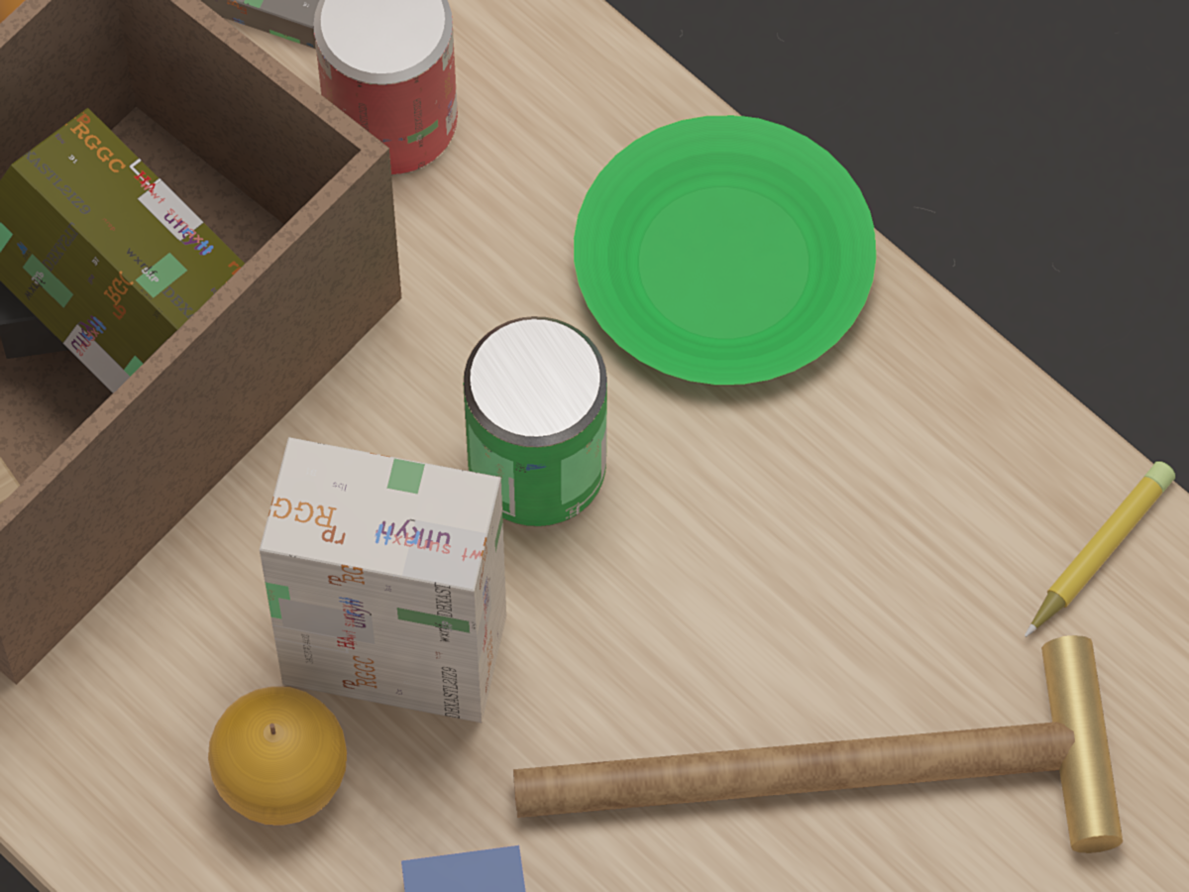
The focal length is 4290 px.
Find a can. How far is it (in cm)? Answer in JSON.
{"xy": [391, 72], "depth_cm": 227.1}
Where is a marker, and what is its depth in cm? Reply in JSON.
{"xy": [1104, 542], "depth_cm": 226.5}
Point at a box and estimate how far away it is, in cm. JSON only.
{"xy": [385, 579], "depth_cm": 208.3}
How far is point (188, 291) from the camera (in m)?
2.200
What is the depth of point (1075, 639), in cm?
222.7
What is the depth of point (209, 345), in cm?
215.9
